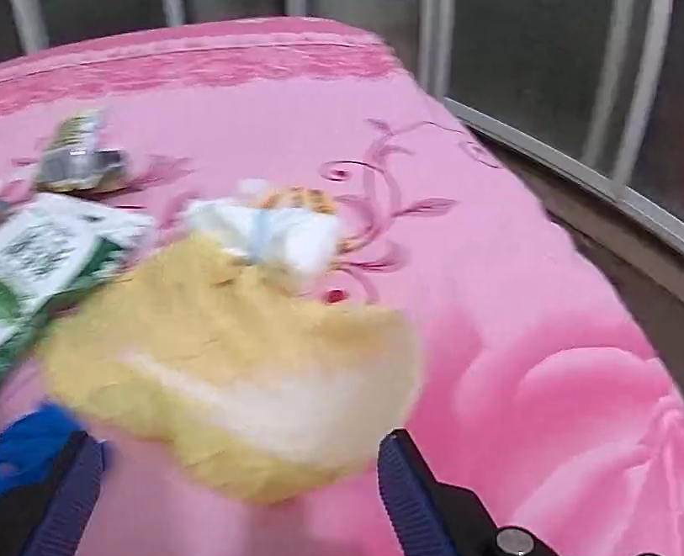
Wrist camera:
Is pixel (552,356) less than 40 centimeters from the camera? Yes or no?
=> yes
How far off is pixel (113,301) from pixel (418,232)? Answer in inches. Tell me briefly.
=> The distance of pixel (418,232) from pixel (113,301) is about 6.9 inches.
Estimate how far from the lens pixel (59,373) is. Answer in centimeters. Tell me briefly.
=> Relative to the camera, pixel (59,373) sits at a depth of 20.5 centimeters.
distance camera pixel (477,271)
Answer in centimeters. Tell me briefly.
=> From the lens, pixel (477,271) is about 27.9 centimeters away.
